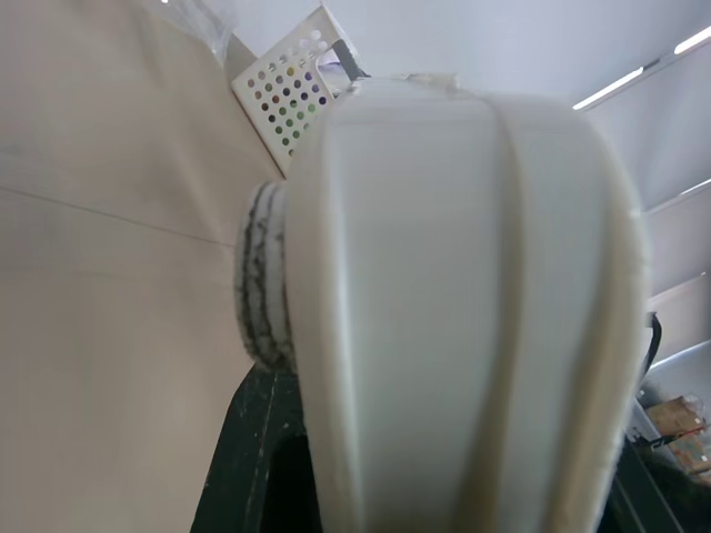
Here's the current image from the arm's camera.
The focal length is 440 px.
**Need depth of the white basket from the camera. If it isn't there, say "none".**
I'd estimate 51.1 centimeters.

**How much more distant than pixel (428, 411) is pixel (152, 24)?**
Around 36.1 centimeters deeper.

